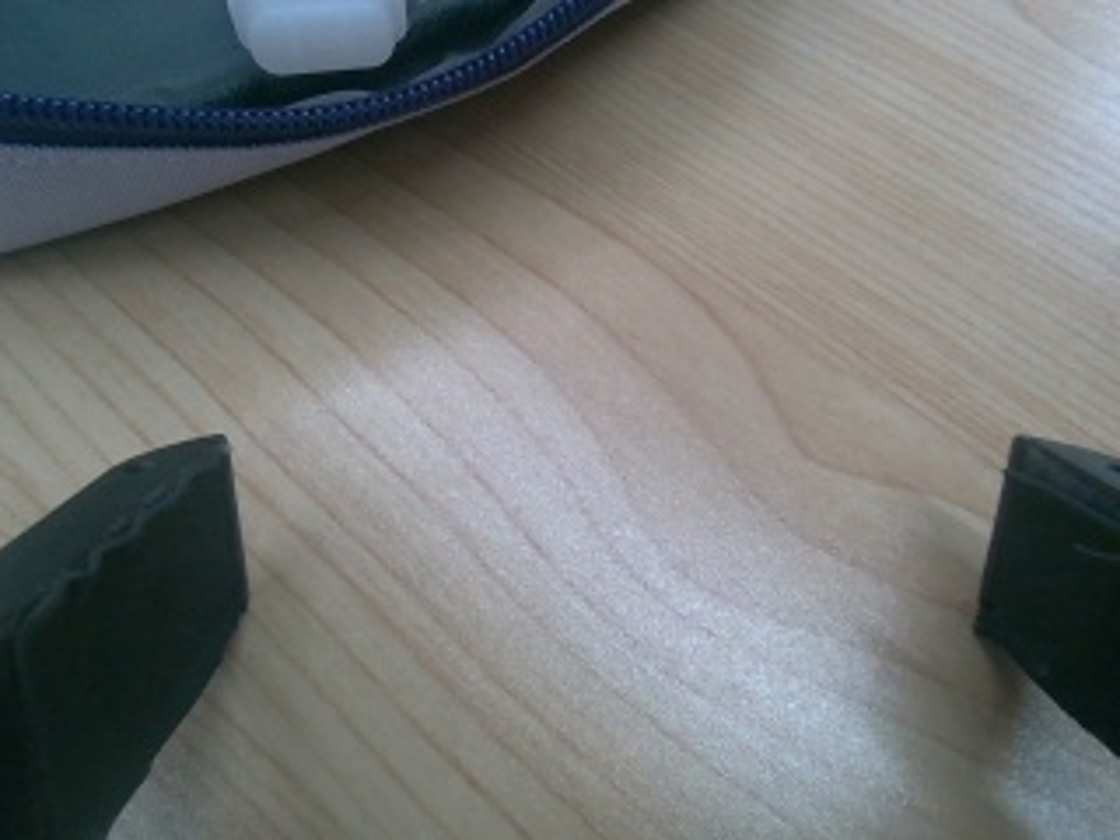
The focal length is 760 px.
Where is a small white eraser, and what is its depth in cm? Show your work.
Location: (306, 36)
Edges: (239, 38), (400, 38)
Span in the image = 400 - 239 = 161 px
True span: about 2.3 cm
Distance from the camera = focal length * true span / span in the image = 760 * 2.3 / 161 = 10.9 cm
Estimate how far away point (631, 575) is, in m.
0.097
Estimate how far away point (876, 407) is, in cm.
10.8
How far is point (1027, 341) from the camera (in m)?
0.113
